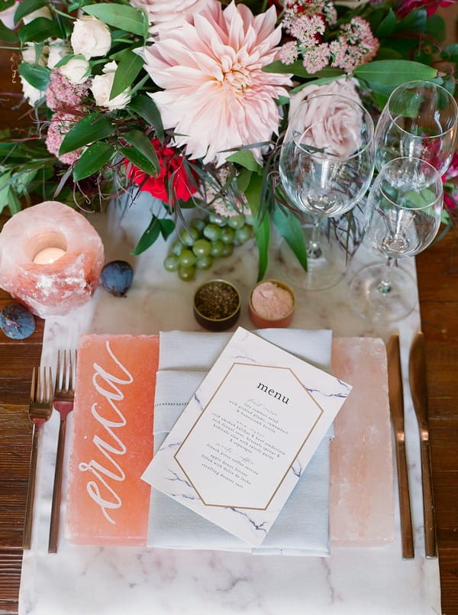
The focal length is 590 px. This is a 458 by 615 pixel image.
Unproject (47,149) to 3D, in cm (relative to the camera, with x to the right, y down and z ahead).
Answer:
(-29, -25, 95)

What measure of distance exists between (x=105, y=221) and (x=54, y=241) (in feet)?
0.46

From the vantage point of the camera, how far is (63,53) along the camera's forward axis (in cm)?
84

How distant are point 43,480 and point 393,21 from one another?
84 centimetres

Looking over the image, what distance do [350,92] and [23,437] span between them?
0.68m

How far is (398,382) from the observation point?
2.81 feet

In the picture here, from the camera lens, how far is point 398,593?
76cm

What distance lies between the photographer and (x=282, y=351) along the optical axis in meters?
0.81

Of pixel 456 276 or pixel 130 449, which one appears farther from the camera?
pixel 456 276

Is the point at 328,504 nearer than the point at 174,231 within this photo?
Yes

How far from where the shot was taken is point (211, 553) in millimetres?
778

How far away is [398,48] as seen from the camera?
95 cm

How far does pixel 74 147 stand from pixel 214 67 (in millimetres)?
208

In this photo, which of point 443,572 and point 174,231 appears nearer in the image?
point 443,572

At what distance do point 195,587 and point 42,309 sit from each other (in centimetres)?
45

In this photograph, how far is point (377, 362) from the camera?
85 cm

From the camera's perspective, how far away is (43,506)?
805mm

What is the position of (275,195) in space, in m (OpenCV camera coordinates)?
(0.07, -0.17, 0.88)

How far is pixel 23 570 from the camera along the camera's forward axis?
77cm

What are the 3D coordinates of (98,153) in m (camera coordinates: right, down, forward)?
(-0.17, -0.20, 0.79)

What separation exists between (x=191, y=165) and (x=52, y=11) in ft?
1.01
